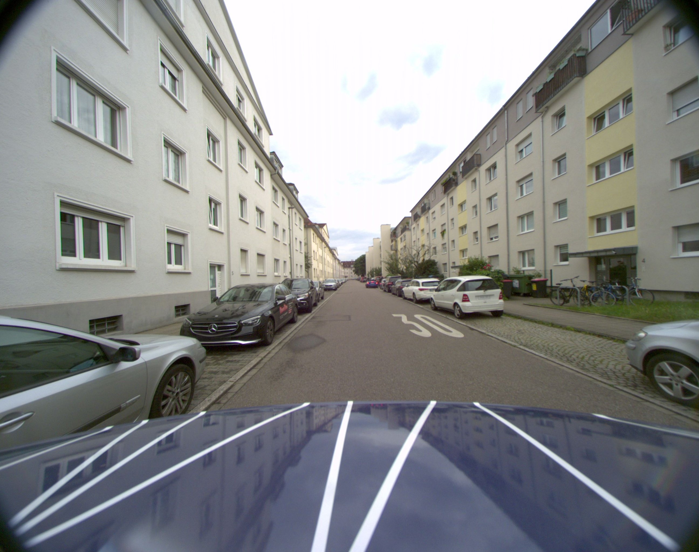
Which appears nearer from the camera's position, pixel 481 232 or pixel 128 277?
pixel 128 277

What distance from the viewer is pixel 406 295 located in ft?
54.6

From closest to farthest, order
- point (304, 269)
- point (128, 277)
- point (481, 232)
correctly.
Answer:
1. point (128, 277)
2. point (481, 232)
3. point (304, 269)

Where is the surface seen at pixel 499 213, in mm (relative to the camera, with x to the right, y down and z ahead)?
(12905, -5642, 21326)

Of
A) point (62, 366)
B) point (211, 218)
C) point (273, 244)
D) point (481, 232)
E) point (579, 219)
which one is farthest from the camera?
point (481, 232)

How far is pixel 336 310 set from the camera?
13.0 metres

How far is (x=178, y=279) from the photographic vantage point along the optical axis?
874cm

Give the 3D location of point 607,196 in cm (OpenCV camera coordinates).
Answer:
(1290, -412, 1235)

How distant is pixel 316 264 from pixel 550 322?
38779mm

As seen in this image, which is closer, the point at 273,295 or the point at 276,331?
the point at 276,331

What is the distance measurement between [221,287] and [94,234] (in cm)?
514

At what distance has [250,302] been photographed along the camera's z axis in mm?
7784

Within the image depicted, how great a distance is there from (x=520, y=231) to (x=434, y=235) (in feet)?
66.0

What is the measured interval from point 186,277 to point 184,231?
1.72 m

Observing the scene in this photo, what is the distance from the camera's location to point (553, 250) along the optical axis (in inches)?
620

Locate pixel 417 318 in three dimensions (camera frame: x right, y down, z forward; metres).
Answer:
(2.72, 1.64, 9.99)

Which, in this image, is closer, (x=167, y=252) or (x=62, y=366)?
(x=62, y=366)

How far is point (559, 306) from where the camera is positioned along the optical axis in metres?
10.2

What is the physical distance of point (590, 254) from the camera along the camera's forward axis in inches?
480

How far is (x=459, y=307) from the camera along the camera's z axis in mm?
8983

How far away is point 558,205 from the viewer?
1551 cm

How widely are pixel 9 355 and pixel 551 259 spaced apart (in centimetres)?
2096

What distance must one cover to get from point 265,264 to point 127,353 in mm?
15474
